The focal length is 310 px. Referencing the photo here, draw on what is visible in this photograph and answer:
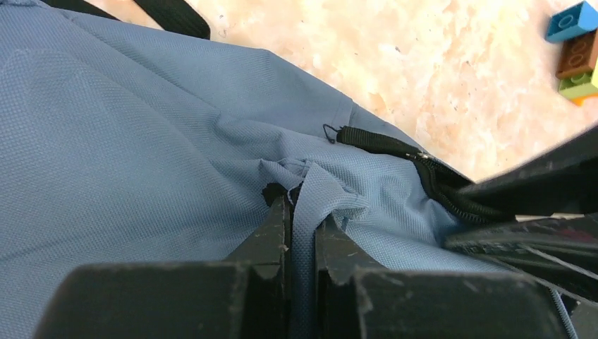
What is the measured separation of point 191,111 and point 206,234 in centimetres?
6.8

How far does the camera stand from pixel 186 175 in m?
0.15

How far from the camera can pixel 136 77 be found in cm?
16.0

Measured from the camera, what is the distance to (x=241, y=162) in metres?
0.16

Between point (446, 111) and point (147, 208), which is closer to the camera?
point (147, 208)

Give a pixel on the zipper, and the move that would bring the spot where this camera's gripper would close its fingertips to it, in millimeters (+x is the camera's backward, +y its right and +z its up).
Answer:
[381,143], offset (-18, 42, 33)

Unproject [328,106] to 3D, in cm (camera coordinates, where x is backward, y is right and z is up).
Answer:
(-20.0, 1.6, 4.1)

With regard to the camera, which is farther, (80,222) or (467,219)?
(467,219)

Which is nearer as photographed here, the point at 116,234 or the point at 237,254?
the point at 237,254

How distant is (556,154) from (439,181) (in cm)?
5.5

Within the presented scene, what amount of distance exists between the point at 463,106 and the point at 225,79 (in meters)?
0.24

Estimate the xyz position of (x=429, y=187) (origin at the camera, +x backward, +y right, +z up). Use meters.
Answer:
(-0.171, 0.071, -0.010)

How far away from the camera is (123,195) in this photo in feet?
0.45

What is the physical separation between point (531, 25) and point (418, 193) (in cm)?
31.2

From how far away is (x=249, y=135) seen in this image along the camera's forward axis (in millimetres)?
166

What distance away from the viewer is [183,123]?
0.536ft

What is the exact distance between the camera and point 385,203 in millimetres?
159

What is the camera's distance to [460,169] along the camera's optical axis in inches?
11.73
